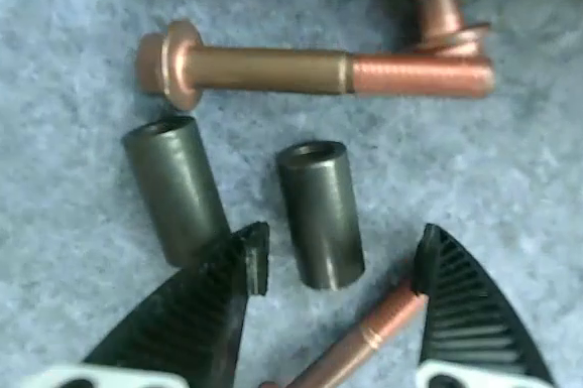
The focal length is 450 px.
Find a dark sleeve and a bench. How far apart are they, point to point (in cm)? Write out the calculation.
Dark sleeve: pixel (322, 214), depth ~ 10.8 cm
Bench: pixel (53, 110), depth ~ 11.6 cm
Difference across the image ~ 7.2 cm
Depth difference = 11.6 - 10.8 = 0.8 cm
Straight-line distance = sqrt(difference across the image**2 + depth difference**2) = sqrt(7.2**2 + 0.8**2) = 7.2 cm
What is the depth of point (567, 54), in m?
0.111
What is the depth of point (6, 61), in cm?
11.2
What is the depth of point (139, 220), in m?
0.125
